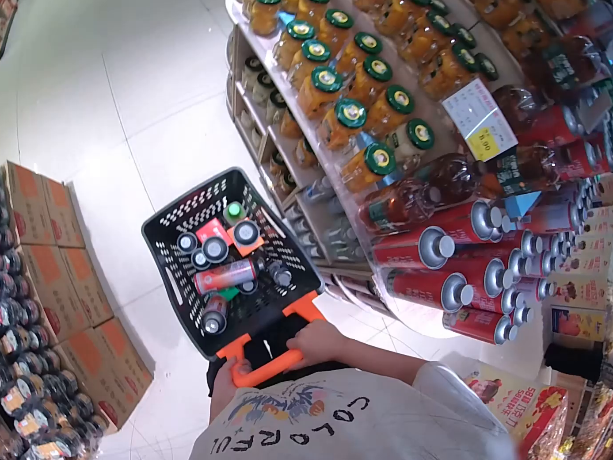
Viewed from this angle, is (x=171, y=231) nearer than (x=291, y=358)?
No

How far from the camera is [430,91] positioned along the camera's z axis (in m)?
0.523

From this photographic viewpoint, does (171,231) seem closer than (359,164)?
No

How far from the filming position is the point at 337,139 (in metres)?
0.596

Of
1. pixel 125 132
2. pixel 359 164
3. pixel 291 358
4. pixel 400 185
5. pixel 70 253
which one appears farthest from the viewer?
pixel 125 132

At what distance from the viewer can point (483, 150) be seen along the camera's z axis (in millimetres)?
439

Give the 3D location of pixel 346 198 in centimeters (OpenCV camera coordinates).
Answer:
(9.7, -7.5, 65.0)

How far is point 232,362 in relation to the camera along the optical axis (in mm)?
511

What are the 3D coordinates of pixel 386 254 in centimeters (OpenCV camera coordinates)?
(17.8, 5.3, 58.0)

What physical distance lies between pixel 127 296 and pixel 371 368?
132.7 cm

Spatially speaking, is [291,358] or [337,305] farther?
[337,305]

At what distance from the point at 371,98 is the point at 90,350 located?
123.9 centimetres

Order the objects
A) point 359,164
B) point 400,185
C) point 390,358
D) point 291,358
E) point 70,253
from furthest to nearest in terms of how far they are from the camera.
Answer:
point 70,253, point 359,164, point 400,185, point 291,358, point 390,358

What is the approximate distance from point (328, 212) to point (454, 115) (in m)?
0.541

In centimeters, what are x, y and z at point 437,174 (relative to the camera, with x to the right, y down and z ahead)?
(26.9, -11.3, 50.4)

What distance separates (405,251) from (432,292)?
105 millimetres

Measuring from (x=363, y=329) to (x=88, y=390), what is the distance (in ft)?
4.373

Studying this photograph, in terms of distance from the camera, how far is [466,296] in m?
0.438

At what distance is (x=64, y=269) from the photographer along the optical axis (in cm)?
81.4

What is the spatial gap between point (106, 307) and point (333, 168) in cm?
123.7

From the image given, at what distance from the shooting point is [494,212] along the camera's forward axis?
419mm

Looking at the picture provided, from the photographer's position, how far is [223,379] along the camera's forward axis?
0.464m

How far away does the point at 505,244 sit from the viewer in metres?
0.520
